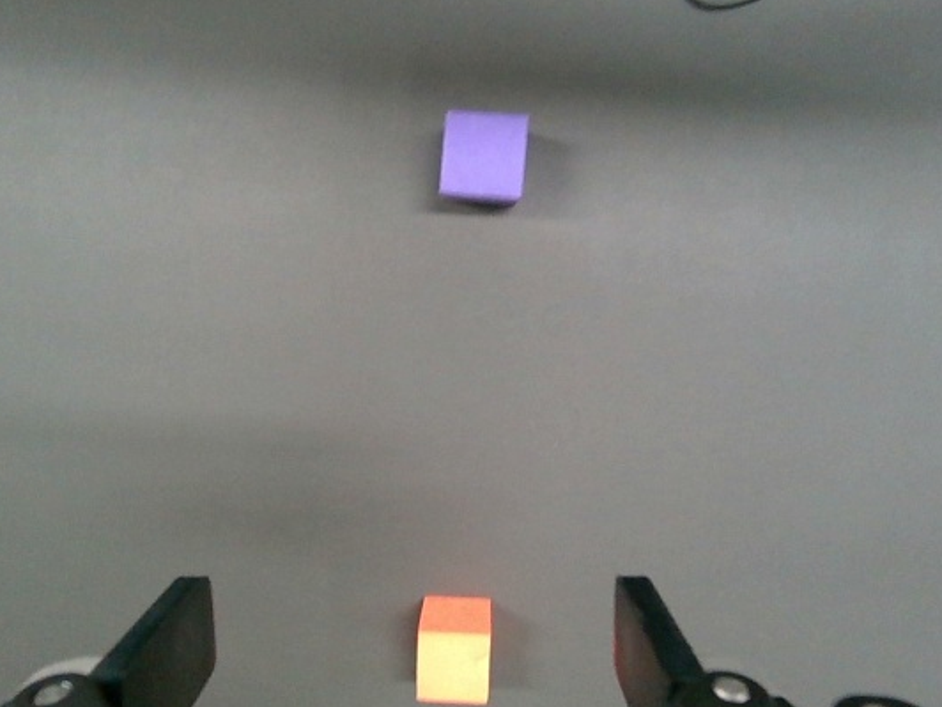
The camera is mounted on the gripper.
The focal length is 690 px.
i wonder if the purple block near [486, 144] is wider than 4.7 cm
Yes
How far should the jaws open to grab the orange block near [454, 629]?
Looks like 5.8 cm.
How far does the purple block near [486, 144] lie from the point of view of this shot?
Around 50.6 cm.
